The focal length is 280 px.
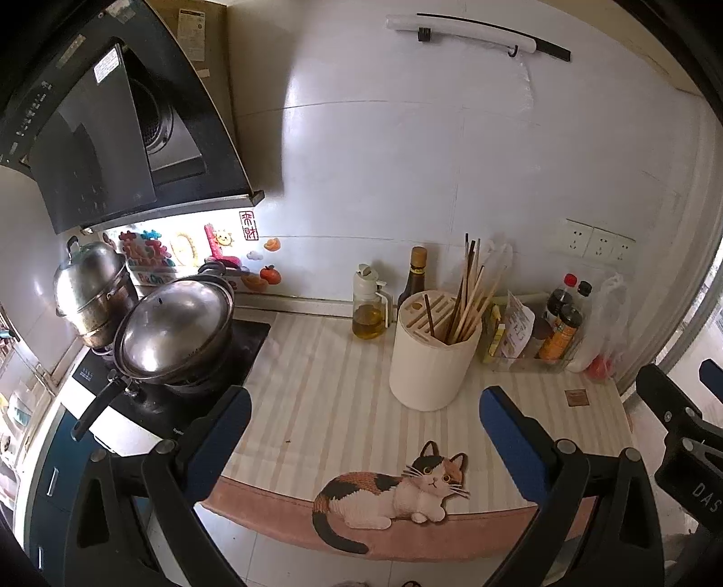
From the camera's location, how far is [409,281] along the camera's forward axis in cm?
58.7

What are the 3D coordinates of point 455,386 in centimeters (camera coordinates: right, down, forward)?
(17.0, 15.2, 48.8)

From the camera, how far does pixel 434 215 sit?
532 millimetres

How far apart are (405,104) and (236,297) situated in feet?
2.188

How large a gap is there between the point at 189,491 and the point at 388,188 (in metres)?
0.544

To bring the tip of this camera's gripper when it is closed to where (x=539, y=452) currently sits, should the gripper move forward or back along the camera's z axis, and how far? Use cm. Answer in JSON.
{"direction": "back", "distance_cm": 6.4}

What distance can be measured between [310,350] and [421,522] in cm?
45.1

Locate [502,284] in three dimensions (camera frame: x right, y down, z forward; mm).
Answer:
(333, -52, 611)

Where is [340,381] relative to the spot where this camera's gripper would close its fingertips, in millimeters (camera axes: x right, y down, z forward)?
(-53, 129, 451)

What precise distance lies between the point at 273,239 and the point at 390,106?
15.75 inches

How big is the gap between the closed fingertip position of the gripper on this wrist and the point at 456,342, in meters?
0.347

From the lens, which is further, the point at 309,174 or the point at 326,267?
the point at 326,267

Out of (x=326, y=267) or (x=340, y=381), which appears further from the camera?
(x=326, y=267)

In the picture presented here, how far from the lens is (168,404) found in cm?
50.5

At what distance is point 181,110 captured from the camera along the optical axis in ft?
0.931

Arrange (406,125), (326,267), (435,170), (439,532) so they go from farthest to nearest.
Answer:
(326,267)
(435,170)
(406,125)
(439,532)

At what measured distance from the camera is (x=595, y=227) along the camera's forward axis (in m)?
0.460

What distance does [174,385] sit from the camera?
48.9 centimetres

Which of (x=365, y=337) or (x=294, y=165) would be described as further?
(x=365, y=337)

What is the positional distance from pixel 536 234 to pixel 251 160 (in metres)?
0.635

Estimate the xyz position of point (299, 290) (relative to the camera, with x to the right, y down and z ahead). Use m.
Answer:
(-0.171, -0.040, 0.717)

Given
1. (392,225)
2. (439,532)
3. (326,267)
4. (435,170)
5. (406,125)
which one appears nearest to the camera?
(439,532)

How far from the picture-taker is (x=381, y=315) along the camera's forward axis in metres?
0.641

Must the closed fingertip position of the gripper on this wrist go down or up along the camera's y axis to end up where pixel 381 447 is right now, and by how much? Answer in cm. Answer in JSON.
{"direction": "down", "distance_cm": 22.9}

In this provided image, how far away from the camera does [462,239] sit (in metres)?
0.556

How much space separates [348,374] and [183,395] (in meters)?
0.401

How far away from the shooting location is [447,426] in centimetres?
49.7
